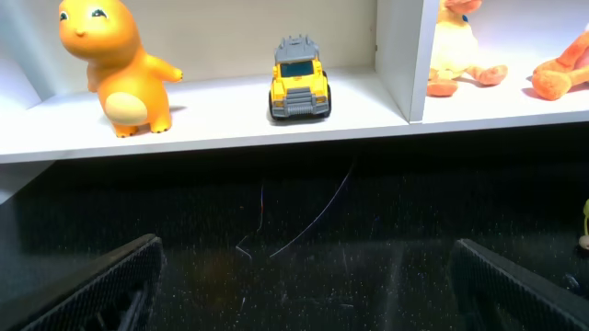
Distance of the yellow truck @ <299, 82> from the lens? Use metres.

It's roughly 0.294 metres from the lens.

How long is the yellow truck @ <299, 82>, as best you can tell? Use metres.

It measures roughly 0.091 metres.

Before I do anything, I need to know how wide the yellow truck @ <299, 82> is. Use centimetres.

Somewhere near 5.5 centimetres.

